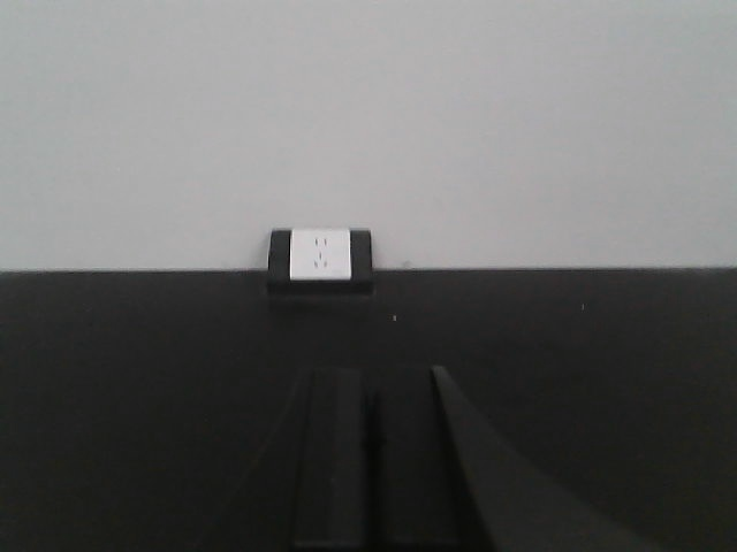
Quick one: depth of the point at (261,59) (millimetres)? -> ~737mm
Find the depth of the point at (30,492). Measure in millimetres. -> ~469mm
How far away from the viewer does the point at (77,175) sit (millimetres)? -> ~784mm
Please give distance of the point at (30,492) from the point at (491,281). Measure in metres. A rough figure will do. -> ~0.61m
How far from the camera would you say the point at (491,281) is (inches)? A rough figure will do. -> ~33in
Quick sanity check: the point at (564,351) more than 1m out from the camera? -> no
